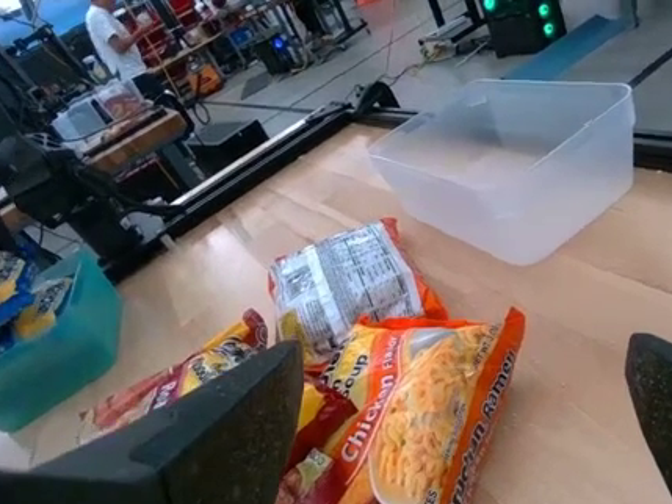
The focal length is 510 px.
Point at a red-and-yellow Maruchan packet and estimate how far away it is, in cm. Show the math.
Position in the image: (345, 280)
Edge pixels: (278, 324), (410, 268)
Size in the image = √((410 − 278)² + (324 − 268)²) = 143 px
Actual size ≈ 9.4 cm
Distance = focal length × actual size / size in the image = 510 × 9.4 / 143 = 33.5 cm
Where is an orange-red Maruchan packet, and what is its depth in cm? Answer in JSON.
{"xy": [422, 370], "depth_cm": 23.5}
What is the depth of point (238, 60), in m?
5.805
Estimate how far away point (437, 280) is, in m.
0.364
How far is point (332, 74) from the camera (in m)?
5.140
